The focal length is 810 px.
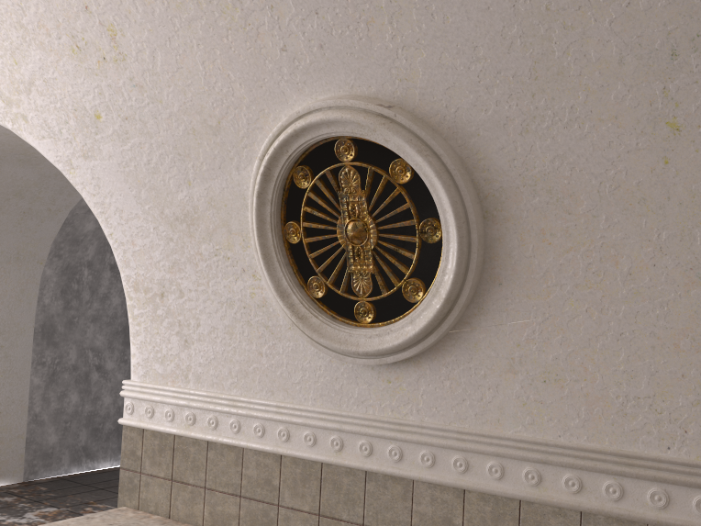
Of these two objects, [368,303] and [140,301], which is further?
[140,301]

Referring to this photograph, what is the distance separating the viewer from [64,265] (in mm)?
7445

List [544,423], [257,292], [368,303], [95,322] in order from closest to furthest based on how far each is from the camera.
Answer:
1. [544,423]
2. [368,303]
3. [257,292]
4. [95,322]

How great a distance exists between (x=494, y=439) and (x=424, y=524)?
52 cm

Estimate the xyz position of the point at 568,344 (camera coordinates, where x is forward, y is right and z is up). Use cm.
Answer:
(333, 88, -33)

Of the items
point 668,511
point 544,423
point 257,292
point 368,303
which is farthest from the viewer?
point 257,292

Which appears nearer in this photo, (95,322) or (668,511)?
(668,511)

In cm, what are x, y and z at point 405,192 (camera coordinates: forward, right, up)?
(357, 24, 31)

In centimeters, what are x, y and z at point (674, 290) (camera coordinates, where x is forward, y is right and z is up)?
(309, 120, -10)

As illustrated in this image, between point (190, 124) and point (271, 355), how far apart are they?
1.25 metres

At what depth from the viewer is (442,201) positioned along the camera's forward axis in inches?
135

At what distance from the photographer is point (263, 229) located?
397 centimetres

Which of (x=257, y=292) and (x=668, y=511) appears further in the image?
(x=257, y=292)

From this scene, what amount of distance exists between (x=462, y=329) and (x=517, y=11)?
4.37ft

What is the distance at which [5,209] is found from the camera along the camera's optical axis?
6.64m

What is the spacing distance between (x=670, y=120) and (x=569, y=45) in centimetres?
45

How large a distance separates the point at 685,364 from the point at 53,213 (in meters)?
5.56

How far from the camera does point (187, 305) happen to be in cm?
445

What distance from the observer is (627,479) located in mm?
3202

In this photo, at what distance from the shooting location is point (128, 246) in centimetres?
464

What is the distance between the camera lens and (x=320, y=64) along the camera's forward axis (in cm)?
355

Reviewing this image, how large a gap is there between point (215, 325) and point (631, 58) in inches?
97.4

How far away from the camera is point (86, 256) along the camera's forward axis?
7.61 metres
